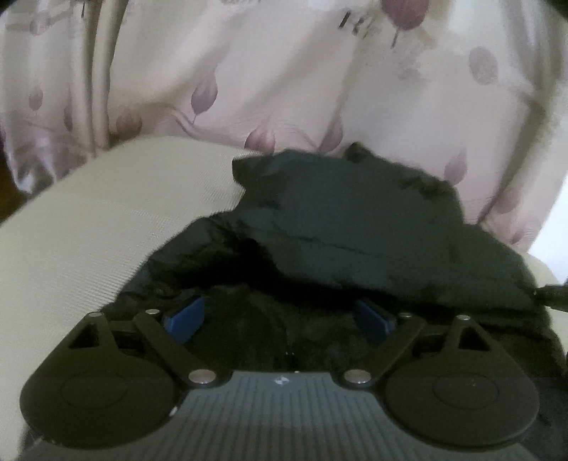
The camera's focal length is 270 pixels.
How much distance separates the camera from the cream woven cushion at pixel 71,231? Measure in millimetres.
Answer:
207
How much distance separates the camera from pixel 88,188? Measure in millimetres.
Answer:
270
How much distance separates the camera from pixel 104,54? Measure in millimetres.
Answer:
312
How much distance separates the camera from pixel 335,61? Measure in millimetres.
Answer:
365
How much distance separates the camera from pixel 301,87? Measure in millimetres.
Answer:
404
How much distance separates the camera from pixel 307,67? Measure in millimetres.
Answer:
382
